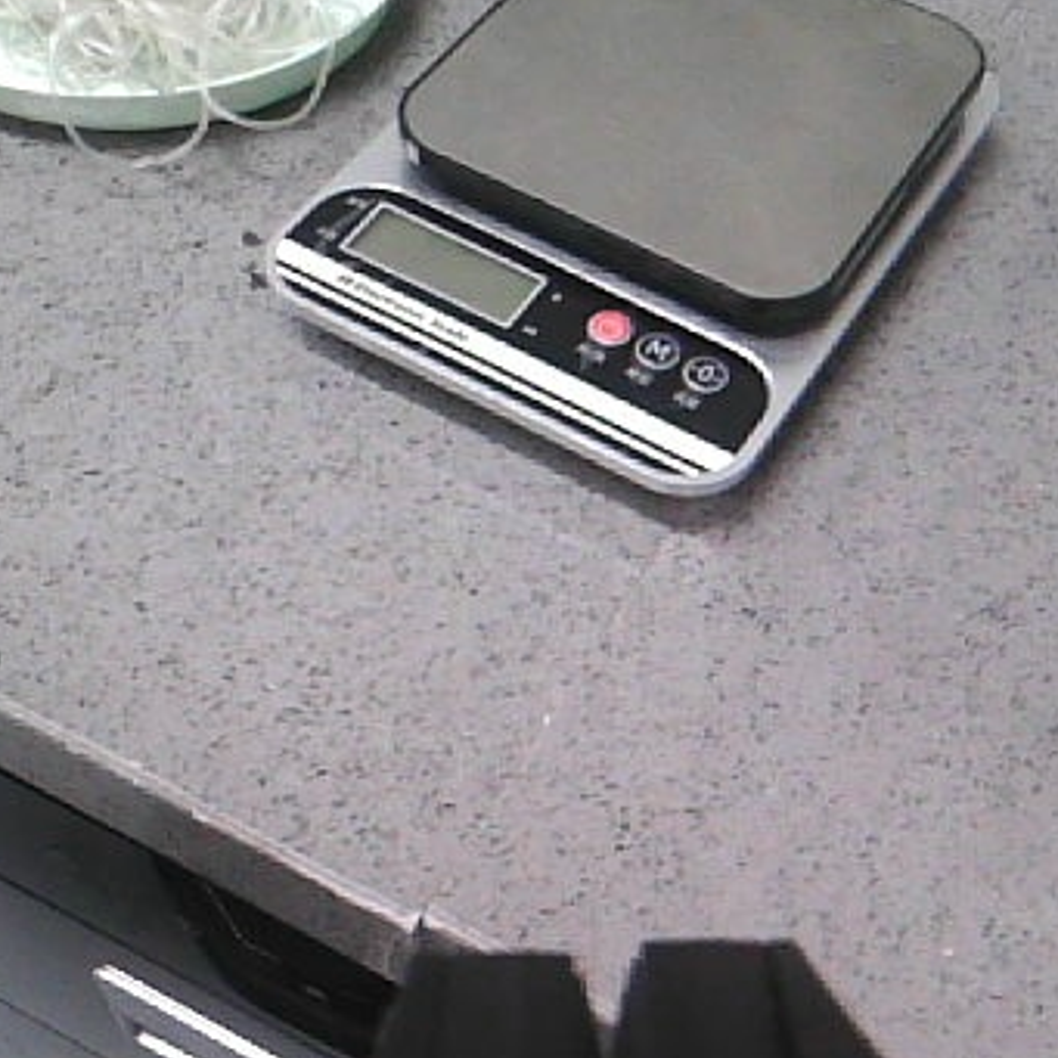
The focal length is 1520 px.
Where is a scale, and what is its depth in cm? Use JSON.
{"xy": [625, 218], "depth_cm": 41.2}
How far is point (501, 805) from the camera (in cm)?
35.2
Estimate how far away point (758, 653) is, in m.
0.380
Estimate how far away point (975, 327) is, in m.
0.449
